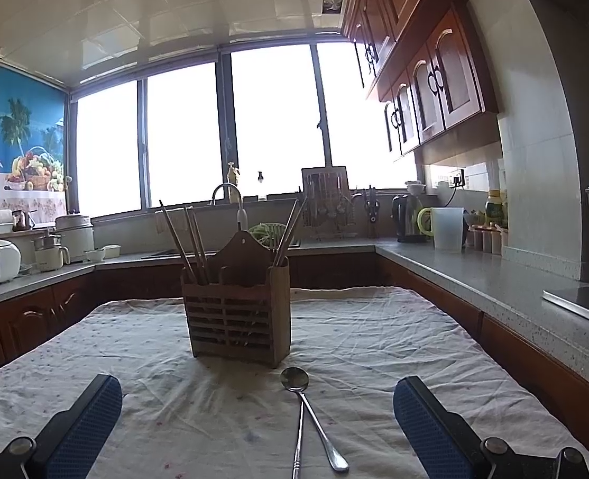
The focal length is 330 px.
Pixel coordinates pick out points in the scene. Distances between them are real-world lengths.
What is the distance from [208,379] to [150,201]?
2.151 meters

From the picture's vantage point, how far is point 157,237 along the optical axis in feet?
6.714

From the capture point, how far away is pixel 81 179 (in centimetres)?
223.3

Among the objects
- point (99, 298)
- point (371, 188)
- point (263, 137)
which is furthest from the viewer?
point (263, 137)

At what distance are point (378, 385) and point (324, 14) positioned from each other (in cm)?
225.3

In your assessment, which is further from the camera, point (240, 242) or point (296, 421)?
point (240, 242)

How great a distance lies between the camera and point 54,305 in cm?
114.5

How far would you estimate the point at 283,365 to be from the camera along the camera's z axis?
43.0cm

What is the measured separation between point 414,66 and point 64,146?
2.545m

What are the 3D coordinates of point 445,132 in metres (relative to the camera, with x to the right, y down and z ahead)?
(0.620, -0.446, 1.177)

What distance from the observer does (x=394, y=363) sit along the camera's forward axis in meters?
0.402

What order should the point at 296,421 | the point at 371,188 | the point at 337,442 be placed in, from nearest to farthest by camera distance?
the point at 337,442
the point at 296,421
the point at 371,188

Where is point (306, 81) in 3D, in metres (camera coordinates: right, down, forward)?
(0.116, -1.154, 2.176)

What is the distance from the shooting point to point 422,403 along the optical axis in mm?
82

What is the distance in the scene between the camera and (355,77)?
84.92 inches

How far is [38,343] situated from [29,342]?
0.179ft

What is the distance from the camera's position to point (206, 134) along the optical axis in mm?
2223

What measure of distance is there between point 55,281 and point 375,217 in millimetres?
1689

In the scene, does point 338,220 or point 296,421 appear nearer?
point 296,421

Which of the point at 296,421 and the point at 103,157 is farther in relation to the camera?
the point at 103,157

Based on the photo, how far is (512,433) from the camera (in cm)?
21.7

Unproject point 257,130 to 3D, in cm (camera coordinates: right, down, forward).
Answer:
(-24.6, -76.9, 220.2)

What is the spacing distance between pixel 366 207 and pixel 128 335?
1.522 metres
